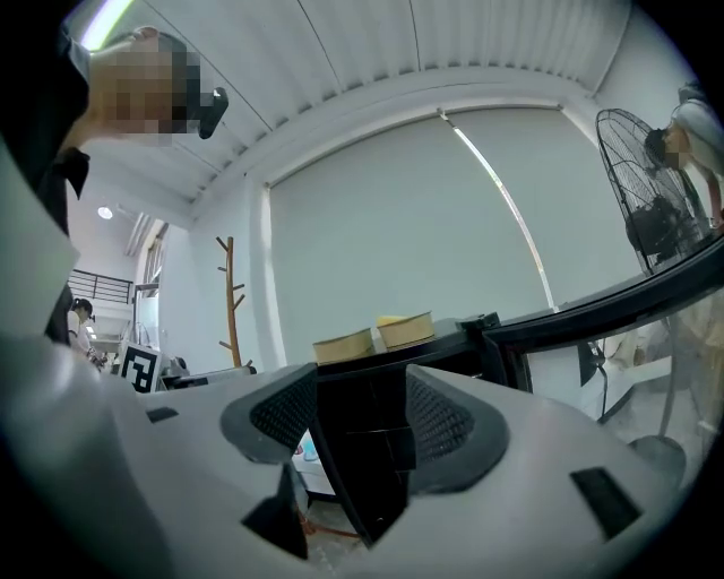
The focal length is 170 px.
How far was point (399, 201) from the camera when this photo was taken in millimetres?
1011

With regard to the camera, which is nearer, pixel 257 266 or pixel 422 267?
pixel 422 267

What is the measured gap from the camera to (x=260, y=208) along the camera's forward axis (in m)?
1.25

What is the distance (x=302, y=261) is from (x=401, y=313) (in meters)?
0.74

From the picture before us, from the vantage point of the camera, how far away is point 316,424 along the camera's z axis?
0.907ft

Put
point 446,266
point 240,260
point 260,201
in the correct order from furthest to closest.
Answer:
point 260,201 > point 240,260 > point 446,266

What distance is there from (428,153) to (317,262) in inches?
44.06

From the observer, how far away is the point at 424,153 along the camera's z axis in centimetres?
101.3

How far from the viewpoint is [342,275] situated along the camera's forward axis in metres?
1.04

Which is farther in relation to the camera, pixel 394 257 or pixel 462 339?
pixel 394 257

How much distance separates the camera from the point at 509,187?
2.726 feet

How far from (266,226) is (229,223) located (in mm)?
380

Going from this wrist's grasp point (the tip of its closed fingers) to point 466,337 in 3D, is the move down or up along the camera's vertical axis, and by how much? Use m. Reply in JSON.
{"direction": "down", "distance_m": 0.029}

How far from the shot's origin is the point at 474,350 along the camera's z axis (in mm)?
227

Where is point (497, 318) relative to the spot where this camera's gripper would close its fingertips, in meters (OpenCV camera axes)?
(0.187, -0.008, 0.087)

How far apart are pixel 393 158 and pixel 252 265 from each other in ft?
4.10

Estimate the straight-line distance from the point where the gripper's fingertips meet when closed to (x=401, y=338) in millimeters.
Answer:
208

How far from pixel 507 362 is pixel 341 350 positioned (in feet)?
0.88

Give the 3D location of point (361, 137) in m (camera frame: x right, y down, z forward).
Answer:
(-0.018, -1.230, 1.160)

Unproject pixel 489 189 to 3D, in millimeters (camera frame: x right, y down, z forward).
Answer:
(811, -616, 868)

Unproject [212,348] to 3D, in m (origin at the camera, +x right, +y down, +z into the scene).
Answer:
(-1.257, 0.533, 1.090)

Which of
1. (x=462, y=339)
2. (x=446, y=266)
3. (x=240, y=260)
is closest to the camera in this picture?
(x=462, y=339)

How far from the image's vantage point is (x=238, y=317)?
3.245ft

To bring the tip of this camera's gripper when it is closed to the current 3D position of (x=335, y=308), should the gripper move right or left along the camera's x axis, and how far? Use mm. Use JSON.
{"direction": "left", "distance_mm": 165}

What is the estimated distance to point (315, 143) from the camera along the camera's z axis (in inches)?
45.84

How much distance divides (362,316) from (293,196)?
1120mm
